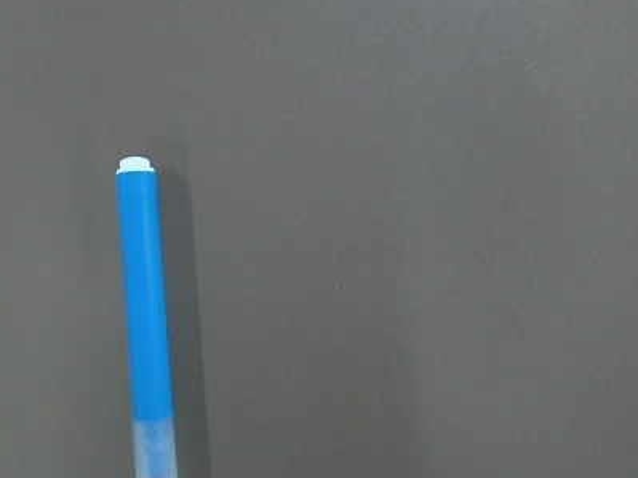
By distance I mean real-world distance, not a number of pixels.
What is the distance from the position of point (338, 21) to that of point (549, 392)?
157mm

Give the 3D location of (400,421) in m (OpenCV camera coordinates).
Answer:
(0.029, 0.066, 0.279)

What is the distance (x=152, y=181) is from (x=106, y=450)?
0.346 feet

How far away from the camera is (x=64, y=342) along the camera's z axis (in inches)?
11.31

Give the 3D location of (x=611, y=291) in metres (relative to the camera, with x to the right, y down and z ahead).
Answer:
(0.103, 0.018, 0.276)

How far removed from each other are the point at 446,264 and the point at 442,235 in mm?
11

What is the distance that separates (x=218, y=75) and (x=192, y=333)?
10.1cm

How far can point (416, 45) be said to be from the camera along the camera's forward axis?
0.282 m

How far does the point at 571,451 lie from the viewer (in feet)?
0.902

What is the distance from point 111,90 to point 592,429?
21.9 cm

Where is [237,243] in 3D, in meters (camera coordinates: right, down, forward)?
(-0.032, 0.002, 0.284)

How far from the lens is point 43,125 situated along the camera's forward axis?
29.0 cm

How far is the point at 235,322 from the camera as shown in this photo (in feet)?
0.931

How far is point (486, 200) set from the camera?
27.9cm

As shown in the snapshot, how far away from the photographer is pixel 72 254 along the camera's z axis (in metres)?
0.288

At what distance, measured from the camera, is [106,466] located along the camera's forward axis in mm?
285

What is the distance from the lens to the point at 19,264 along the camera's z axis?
0.949 ft

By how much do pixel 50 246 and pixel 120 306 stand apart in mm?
38
